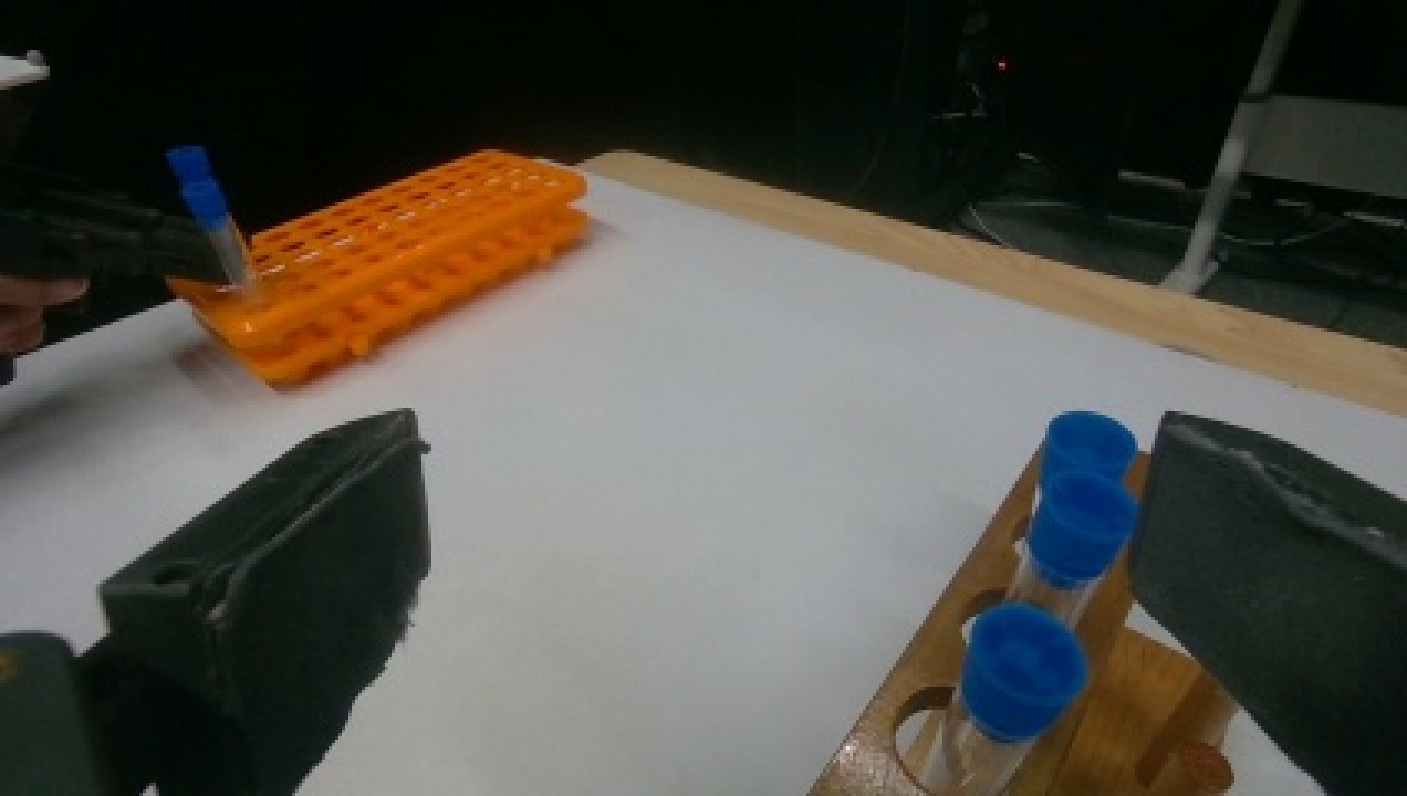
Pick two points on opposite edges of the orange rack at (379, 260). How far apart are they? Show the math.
Real size ≈ 23.8 cm
Edges: (215, 334), (583, 182)
Size in the image = √((583 − 215)² + (334 − 182)²) = 398 px
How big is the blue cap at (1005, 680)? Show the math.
Real size ≈ 2.0 cm
Edges: (974, 718), (1058, 620)
Size in the image = √((1058 − 974)² + (718 − 620)²) = 129 px
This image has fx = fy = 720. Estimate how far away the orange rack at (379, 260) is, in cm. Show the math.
Depth = focal length × real size ÷ size in the image = 720 × 23.8 ÷ 398 = 43.1 cm
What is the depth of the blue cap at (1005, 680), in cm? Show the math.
Depth = focal length × real size ÷ size in the image = 720 × 2.0 ÷ 129 = 11.2 cm
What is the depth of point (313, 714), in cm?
6.5
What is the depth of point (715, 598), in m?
0.270
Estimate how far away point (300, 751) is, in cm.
6.3
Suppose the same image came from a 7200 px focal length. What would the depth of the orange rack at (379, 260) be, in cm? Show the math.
Depth = focal length × real size ÷ size in the image = 7200 × 23.8 ÷ 398 = 430.6 cm
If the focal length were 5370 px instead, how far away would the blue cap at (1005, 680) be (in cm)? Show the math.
Depth = focal length × real size ÷ size in the image = 5370 × 2.0 ÷ 129 = 83.3 cm
